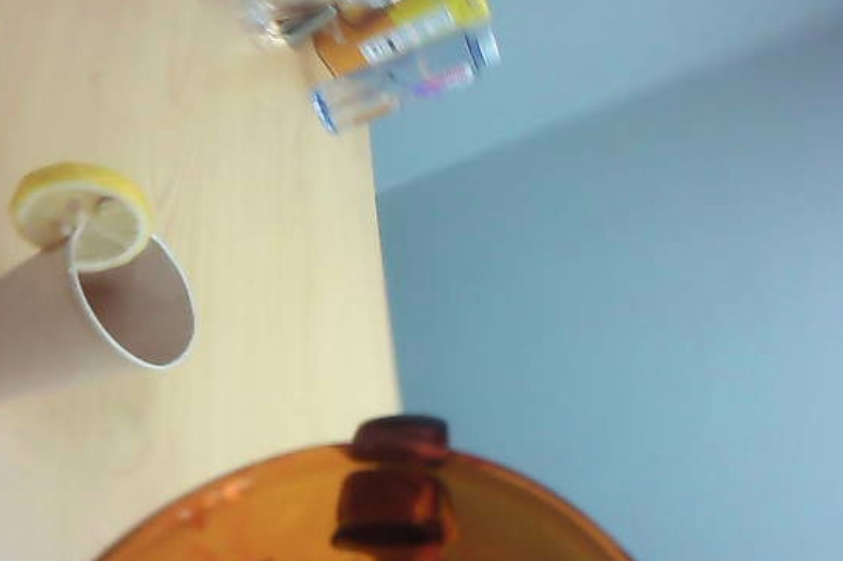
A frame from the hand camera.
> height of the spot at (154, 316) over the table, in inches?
It's 2.9 in up.
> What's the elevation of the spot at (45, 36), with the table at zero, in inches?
Its height is 0.0 in.
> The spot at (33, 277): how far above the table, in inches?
Its height is 2.7 in.
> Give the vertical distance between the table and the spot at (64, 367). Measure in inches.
Its height is 2.3 in.
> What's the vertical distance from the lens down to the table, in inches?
The camera is at 12.2 in.
